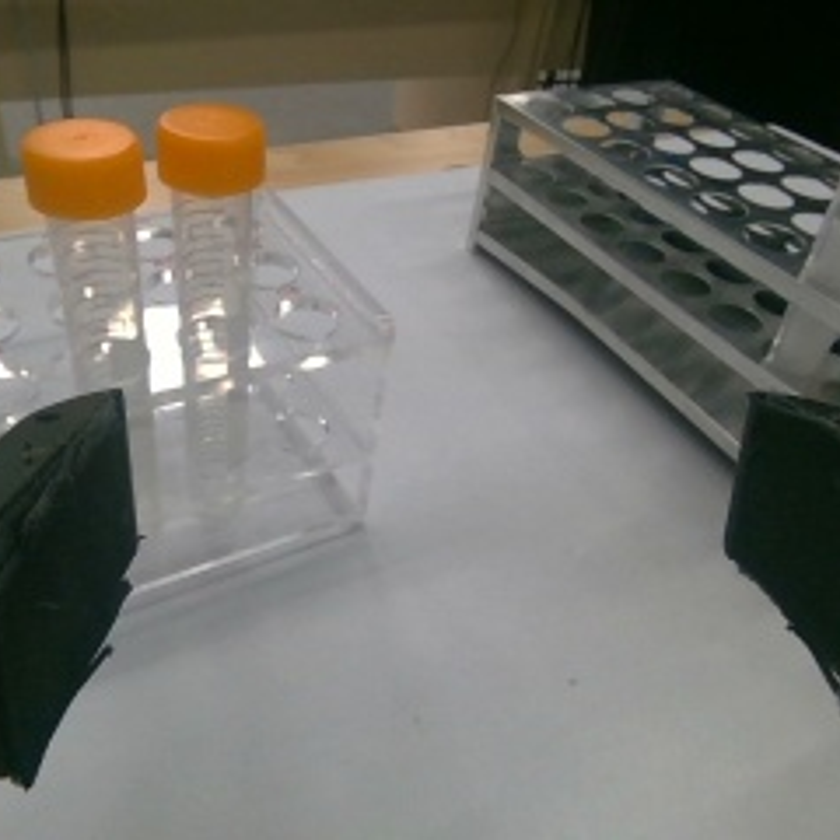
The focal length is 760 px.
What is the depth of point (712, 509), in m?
0.251
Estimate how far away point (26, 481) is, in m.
0.075
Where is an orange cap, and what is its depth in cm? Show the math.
Position in the image: (82, 152)
Opposite edges: (26, 169), (141, 169)
Size in the image = 141 - 26 = 115 px
Physical size ≈ 1.9 cm
Depth = focal length * physical size / size in the image = 760 * 1.9 / 115 = 12.6 cm
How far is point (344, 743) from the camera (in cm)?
18.1
